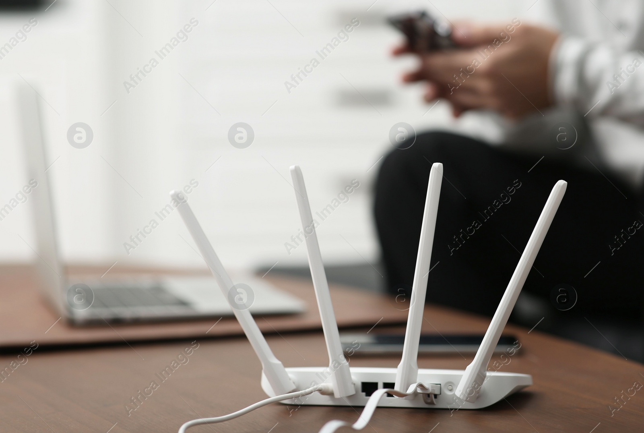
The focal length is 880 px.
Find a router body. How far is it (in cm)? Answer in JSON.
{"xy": [387, 380], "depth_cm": 61.5}
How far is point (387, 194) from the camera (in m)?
1.09
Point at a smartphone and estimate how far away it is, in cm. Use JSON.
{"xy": [424, 347], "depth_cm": 75.1}
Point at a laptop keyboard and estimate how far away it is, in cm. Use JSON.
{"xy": [133, 303], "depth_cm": 88.5}
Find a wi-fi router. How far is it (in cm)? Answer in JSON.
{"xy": [405, 372], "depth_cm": 60.5}
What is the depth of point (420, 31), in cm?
112.1
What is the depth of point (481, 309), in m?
1.06
